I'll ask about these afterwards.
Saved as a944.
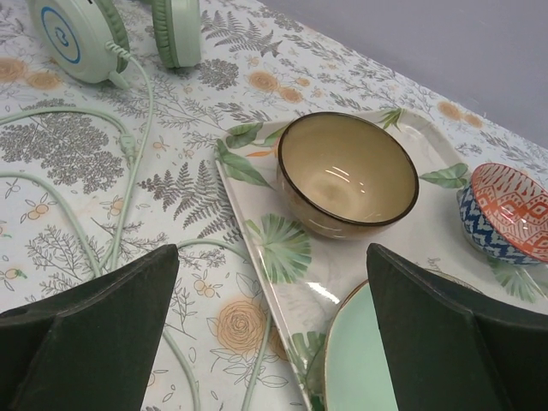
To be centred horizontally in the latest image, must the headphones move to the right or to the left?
right
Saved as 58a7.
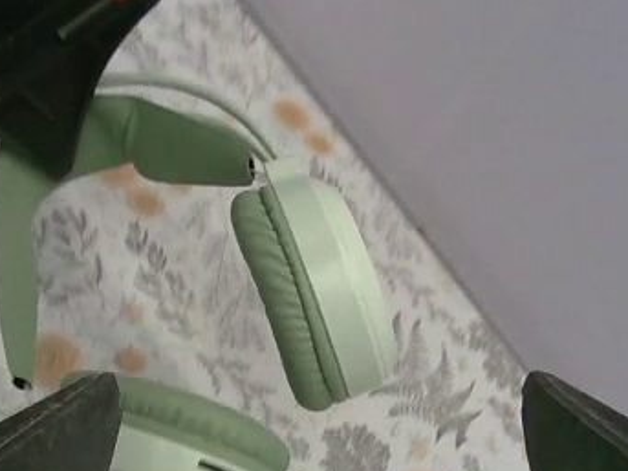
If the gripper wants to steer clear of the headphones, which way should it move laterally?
right
